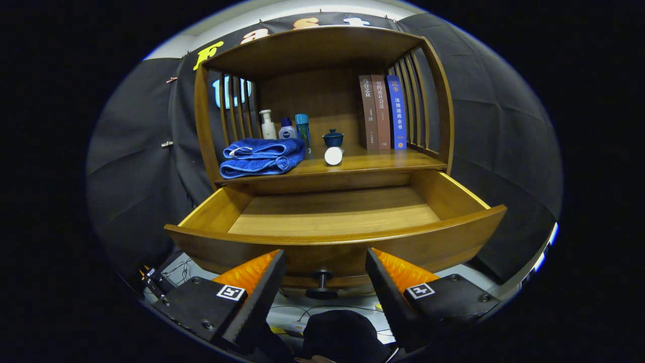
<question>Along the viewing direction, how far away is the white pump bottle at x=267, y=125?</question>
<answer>around 46.9 centimeters</answer>
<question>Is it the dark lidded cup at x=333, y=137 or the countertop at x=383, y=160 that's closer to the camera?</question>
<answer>the countertop</answer>
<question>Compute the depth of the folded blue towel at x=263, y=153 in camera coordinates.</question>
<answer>around 32.9 centimeters</answer>
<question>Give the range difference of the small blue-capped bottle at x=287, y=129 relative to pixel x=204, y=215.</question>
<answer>around 23.4 centimeters</answer>
